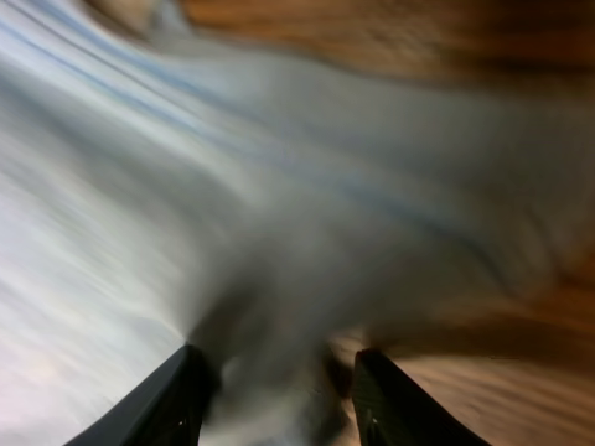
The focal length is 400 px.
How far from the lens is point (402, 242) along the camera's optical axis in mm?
84

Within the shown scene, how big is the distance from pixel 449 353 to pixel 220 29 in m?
0.086

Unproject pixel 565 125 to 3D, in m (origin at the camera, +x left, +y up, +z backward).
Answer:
(-0.044, 0.016, -0.067)

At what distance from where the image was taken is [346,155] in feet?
0.264

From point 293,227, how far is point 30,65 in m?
0.074

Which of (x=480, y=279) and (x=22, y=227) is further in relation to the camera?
(x=22, y=227)

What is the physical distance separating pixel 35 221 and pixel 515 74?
0.397 feet

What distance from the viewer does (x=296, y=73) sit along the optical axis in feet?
0.253

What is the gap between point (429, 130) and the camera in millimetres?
74

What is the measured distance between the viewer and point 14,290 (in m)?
0.124

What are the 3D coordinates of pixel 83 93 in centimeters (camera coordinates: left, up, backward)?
(5.0, 3.0, -9.1)

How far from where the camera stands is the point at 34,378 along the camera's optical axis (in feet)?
0.449

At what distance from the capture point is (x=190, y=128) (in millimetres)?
87

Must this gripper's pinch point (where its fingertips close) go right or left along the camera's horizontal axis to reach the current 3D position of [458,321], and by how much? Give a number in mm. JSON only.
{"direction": "right", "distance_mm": 40}

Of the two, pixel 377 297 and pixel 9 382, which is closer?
pixel 377 297

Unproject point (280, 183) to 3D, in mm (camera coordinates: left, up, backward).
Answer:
(4, 8, -87)

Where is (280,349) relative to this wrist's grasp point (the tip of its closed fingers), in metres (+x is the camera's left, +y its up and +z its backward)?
(-0.001, 0.002, -0.008)

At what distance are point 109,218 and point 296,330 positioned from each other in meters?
0.057

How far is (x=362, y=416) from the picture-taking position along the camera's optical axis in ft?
0.295

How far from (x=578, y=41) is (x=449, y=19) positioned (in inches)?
0.75

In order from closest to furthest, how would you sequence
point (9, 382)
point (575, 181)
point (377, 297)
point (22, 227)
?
point (575, 181)
point (377, 297)
point (22, 227)
point (9, 382)

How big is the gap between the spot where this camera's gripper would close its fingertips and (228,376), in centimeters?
2.2

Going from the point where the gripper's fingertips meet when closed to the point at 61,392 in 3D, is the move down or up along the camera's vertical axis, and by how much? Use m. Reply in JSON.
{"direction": "down", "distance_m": 0.025}

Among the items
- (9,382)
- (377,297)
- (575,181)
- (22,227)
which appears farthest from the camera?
(9,382)

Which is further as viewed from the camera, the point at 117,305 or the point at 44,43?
the point at 117,305

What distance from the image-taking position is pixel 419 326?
9.2 cm

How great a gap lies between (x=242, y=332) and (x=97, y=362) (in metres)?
0.057
